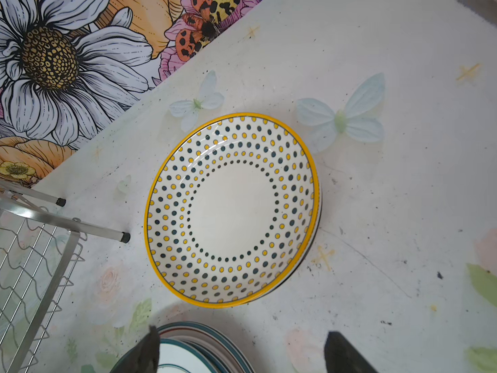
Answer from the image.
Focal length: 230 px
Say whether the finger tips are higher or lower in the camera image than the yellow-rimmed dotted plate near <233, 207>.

In the camera image, the finger tips appear lower than the yellow-rimmed dotted plate near <233, 207>.

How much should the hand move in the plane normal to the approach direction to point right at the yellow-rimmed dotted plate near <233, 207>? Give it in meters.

It's 0.014 meters to the left and 0.034 meters down.

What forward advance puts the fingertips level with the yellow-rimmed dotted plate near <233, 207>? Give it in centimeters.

19.4 centimeters or so.

